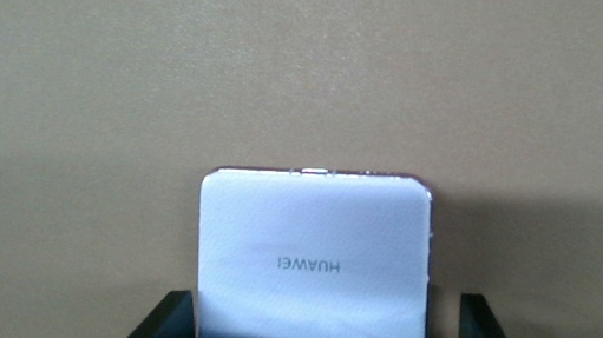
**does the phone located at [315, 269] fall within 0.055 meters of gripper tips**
yes

